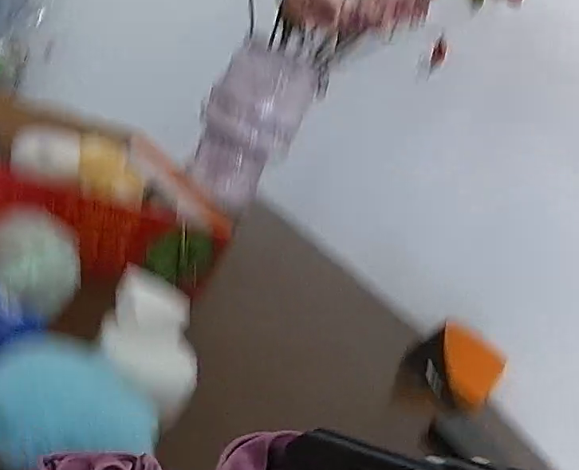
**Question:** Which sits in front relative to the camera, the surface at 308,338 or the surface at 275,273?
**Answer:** the surface at 308,338

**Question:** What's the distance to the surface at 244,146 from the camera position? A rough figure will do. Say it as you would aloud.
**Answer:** eight hundred eleven millimetres

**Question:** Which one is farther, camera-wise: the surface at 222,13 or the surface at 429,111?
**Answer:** the surface at 222,13

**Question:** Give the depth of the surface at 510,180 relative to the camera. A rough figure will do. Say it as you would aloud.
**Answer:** seven hundred eighty-five millimetres

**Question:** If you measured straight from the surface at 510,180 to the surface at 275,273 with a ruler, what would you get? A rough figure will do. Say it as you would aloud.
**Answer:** three hundred sixty-two millimetres

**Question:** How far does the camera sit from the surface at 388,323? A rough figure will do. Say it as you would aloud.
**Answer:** seven hundred sixty millimetres

